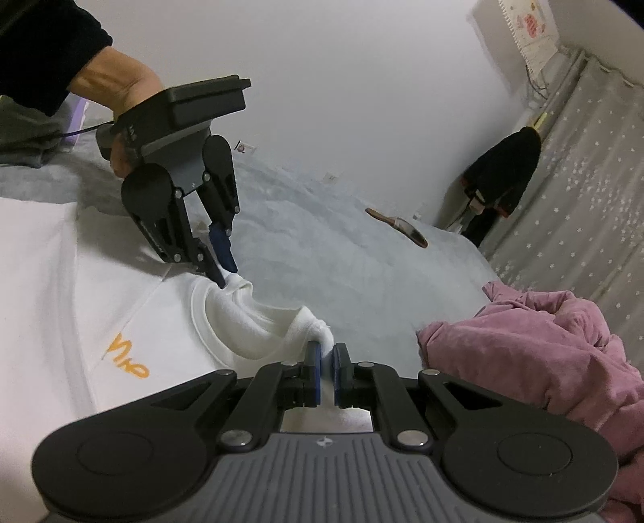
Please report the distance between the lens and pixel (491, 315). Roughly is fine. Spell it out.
forty centimetres
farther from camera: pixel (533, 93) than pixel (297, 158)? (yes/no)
yes
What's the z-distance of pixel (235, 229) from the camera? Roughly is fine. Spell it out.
thirty-seven centimetres
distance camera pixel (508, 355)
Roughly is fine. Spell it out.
twenty-seven centimetres
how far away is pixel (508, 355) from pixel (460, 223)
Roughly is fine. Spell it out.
two hundred twenty centimetres
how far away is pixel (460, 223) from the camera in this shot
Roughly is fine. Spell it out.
two hundred twenty-one centimetres
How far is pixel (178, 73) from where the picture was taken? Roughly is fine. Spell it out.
eighty-two centimetres
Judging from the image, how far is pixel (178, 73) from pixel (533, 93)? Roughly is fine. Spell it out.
two hundred sixty-five centimetres
